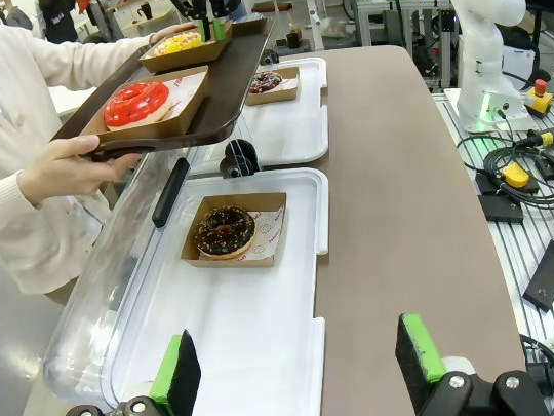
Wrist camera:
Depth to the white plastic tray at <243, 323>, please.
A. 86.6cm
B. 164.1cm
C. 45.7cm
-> C
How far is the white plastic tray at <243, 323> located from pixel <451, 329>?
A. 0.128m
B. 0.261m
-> B
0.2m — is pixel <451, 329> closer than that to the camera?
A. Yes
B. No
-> B
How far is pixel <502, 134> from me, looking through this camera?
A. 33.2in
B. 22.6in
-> A
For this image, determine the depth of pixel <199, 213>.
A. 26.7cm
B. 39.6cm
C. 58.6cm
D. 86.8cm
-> C
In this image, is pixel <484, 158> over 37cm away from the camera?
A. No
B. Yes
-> B
